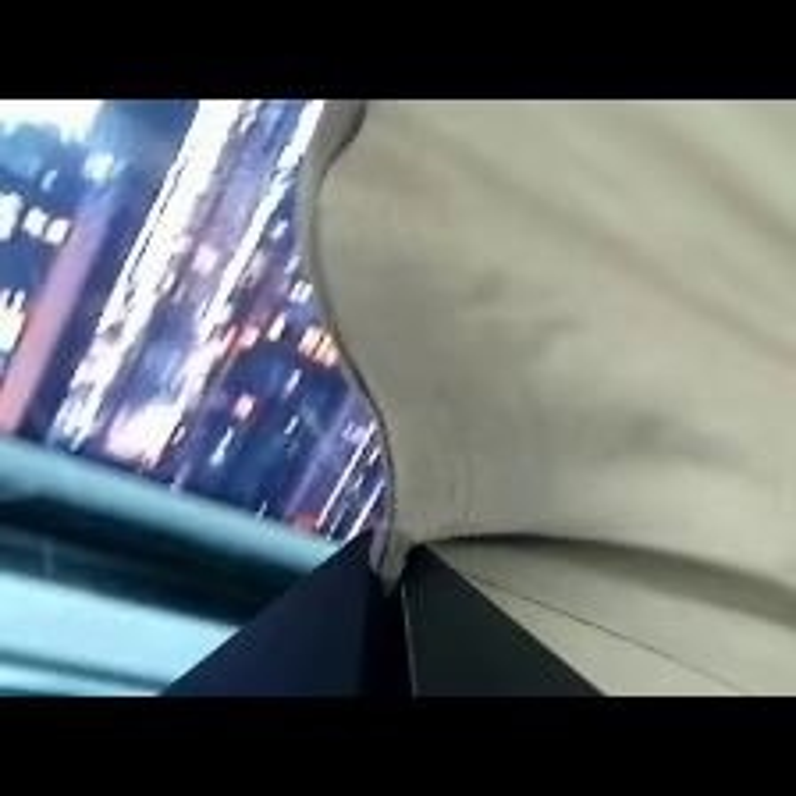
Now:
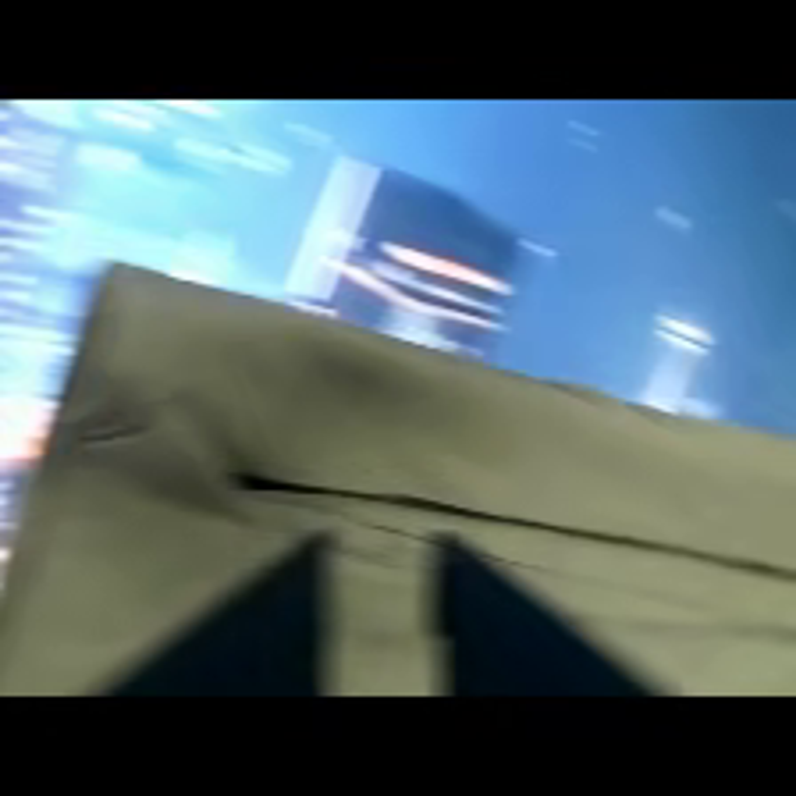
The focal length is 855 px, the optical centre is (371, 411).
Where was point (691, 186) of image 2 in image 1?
out of view
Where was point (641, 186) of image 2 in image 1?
out of view
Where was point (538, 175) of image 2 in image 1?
out of view
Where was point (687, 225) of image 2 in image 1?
out of view
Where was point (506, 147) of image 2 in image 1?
out of view
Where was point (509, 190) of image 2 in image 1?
out of view
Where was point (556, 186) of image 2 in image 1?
out of view
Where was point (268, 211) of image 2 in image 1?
out of view
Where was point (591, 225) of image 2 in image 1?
out of view
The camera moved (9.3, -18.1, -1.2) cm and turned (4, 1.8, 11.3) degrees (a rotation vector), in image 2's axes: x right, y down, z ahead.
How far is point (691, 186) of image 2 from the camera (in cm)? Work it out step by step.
Same point in image 1: out of view, so can't triangulate
Estimated depth ≈ 29.6 cm
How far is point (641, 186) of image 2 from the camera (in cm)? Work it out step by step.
Same point in image 1: out of view, so can't triangulate
Estimated depth ≈ 28.7 cm
